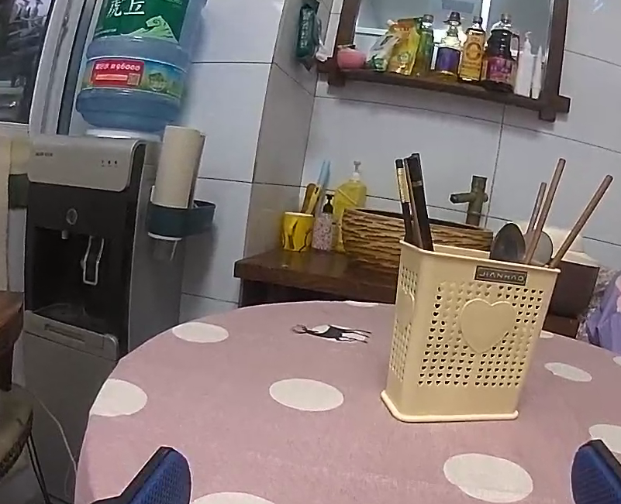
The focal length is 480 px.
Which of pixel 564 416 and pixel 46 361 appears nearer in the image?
pixel 564 416

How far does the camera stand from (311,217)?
1.359 meters

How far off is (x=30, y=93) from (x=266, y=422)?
105.7cm

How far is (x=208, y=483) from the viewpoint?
0.280 m

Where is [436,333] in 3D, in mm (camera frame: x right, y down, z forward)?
(105, 68, 385)

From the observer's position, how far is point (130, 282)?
96.4cm

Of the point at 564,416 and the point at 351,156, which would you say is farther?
the point at 351,156

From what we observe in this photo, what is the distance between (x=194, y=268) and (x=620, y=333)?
1025mm

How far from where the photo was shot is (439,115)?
1.388 meters

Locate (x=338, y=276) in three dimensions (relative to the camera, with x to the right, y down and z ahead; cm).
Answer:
(6.2, 5.5, 104.9)

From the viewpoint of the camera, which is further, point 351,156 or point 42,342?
point 351,156

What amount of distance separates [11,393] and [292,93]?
1025 mm

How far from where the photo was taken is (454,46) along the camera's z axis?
128.0 centimetres

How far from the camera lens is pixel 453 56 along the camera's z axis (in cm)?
127.9

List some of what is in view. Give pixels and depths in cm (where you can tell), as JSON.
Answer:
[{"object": "wicker basket", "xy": [372, 239], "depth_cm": 107.5}, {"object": "cream perforated utensil holder", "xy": [470, 335], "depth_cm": 38.9}, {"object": "water dispenser", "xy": [94, 250]}, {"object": "spoon", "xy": [508, 242], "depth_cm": 44.0}]

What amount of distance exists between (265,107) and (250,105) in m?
0.038

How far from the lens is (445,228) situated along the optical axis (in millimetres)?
1018

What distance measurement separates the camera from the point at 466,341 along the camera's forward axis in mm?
390
